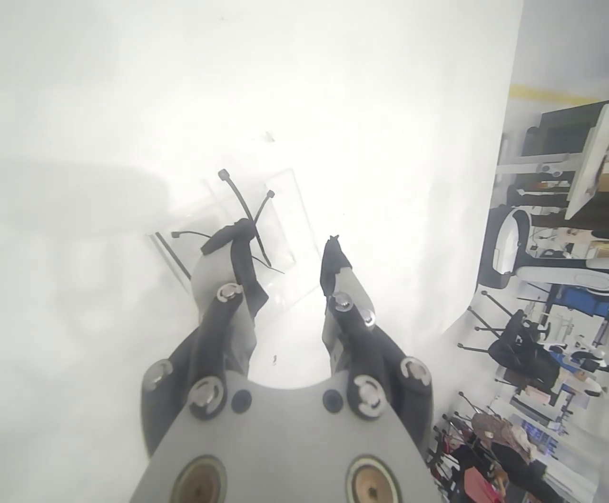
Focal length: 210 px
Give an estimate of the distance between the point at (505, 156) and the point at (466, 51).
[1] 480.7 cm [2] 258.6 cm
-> [2] 258.6 cm
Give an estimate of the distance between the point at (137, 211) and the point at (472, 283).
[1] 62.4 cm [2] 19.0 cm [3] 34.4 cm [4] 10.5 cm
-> [1] 62.4 cm
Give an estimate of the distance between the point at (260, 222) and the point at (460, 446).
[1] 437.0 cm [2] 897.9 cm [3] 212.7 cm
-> [1] 437.0 cm
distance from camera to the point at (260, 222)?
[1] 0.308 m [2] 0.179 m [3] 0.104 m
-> [2] 0.179 m
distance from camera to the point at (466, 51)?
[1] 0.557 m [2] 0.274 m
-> [2] 0.274 m
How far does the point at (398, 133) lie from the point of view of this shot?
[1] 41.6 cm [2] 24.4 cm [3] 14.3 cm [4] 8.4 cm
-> [2] 24.4 cm
